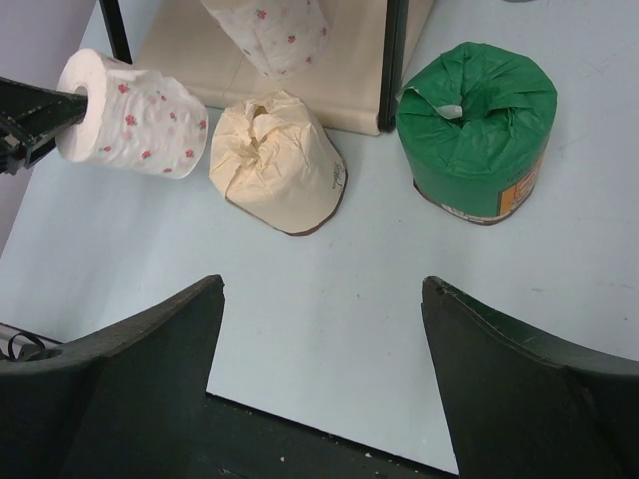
Operator: Which sideways nudge to the green roll at (475, 114) is the risky one with the labelled white roll at (283, 35) nearby, right or left from the camera's view?
Robot: left
Operator: If the labelled white roll at (283, 35) were turned to face away from the green roll at (475, 114), which way would it face in the image, right or left?
Robot: left
Operator: If pixel rows were numbered from the bottom of the photo upward, which of the green roll at (475, 114) or the labelled white roll at (283, 35) would sit on a higher-numbered row?
Robot: the labelled white roll
Operator: If depth is the z coordinate along the optical axis, pointing away from the lens, is the depth of the green roll at (475, 114) higher than that of the labelled white roll at (283, 35)?
Robot: no
Operator: Does the green roll at (475, 114) fail to be nearer the lens than the labelled white roll at (283, 35)?
Robot: no
Operator: If the picture were mirrored top-to-bottom, would the green roll at (475, 114) then sit nearer the top edge than the labelled white roll at (283, 35)?
Robot: yes
